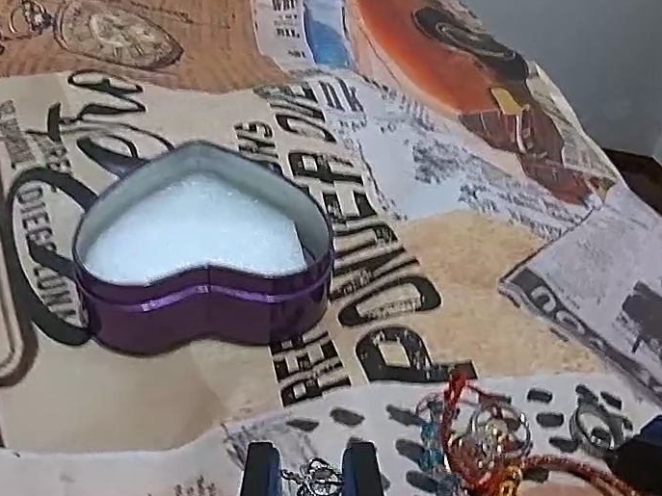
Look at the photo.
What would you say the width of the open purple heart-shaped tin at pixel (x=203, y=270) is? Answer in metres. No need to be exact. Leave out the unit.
0.10
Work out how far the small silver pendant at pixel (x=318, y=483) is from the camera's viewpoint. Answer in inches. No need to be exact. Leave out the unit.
6
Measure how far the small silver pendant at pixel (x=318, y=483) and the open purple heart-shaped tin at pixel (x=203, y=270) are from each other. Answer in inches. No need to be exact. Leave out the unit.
3
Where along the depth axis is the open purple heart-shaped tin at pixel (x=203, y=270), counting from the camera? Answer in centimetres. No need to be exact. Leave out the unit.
21
